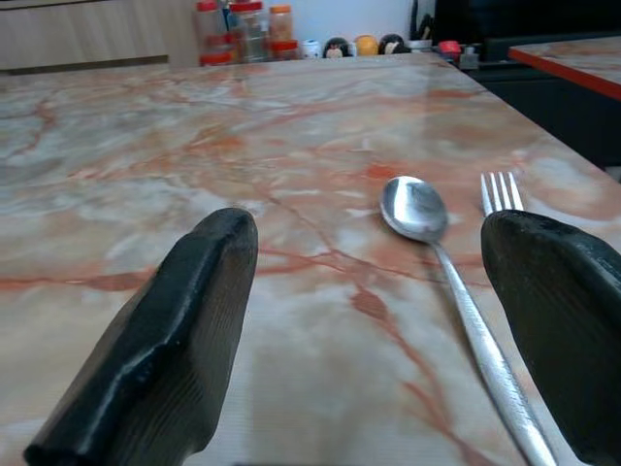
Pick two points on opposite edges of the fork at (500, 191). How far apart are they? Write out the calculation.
Physical size ≈ 2.4 cm
Opposite edges: (482, 195), (517, 189)
Size in the image = sqrt((517 - 482)^2 + (195 - 189)^2) = 36 px
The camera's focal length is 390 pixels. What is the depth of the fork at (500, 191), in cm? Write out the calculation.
Distance = focal length * physical size / size in the image = 390 * 2.4 / 36 = 26.0 cm
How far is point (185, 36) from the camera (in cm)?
114.9
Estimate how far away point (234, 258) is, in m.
0.08
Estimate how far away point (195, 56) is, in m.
1.22
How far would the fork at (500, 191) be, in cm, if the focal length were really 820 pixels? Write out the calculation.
Distance = focal length * physical size / size in the image = 820 * 2.4 / 36 = 54.7 cm
